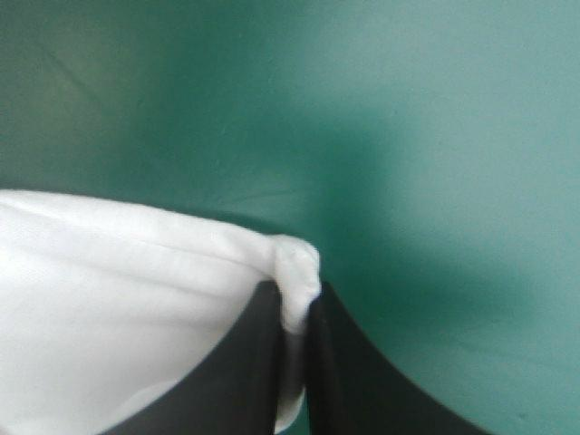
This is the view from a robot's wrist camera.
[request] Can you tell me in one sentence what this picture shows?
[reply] A close-up of a white, folded-looking piece of fabric on a smooth teal-green surface, with the dark tips of a gripper at its edge.
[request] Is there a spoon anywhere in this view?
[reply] No, there isn't.
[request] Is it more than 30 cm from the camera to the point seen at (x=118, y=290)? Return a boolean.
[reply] False
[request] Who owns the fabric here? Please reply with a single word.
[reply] Unknown
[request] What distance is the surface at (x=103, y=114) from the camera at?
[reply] Approximately 12.0 cm
